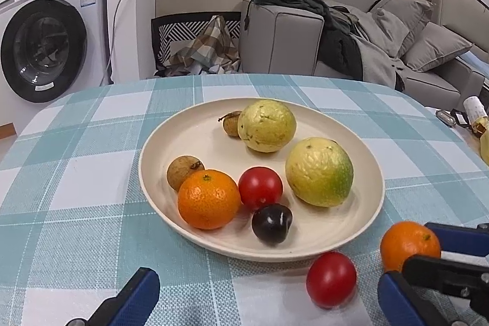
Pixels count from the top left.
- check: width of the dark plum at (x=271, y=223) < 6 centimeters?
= Yes
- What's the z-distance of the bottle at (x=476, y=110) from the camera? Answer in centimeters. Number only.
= 56.3
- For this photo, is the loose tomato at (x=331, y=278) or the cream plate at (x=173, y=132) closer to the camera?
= loose tomato
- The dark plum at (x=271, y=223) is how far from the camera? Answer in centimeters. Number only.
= 15.7
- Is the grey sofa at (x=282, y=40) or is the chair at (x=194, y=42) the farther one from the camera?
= chair
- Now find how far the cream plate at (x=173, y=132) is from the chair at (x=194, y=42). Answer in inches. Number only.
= 52.5
